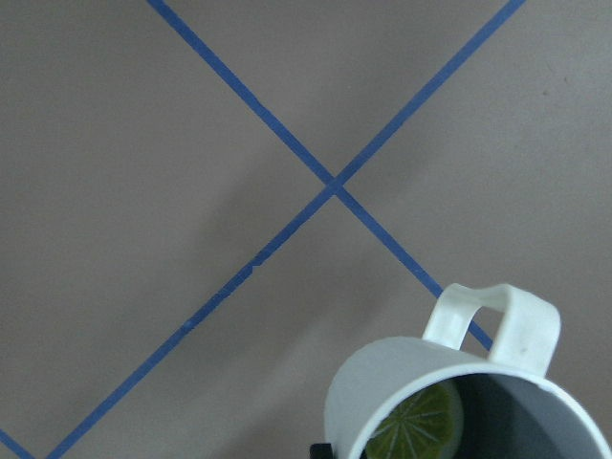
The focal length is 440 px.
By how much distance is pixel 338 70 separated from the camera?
1.241 feet

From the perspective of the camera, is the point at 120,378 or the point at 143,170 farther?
the point at 120,378

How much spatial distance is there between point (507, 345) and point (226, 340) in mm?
287

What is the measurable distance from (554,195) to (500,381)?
272 mm

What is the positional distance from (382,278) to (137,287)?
222mm

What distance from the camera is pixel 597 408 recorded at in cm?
42.6

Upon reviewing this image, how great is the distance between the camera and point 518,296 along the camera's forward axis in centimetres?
19.1

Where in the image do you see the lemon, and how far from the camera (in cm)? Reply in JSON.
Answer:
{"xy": [417, 427], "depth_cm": 19.9}

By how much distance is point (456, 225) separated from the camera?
399 millimetres

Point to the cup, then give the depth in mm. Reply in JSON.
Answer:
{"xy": [382, 401], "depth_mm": 153}

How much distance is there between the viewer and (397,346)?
0.741 ft

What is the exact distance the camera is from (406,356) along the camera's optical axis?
198mm

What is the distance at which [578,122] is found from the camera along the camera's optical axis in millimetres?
387

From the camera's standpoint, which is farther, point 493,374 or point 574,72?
point 574,72

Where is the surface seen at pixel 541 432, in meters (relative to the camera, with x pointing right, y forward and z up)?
(0.088, 0.166, -0.075)

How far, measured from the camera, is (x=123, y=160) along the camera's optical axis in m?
0.387

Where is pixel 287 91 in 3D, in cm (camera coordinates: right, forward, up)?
(-1.6, 38.0, 12.0)

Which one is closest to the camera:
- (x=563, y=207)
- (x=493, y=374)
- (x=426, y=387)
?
(x=493, y=374)

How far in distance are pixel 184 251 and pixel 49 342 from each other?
15.4 centimetres
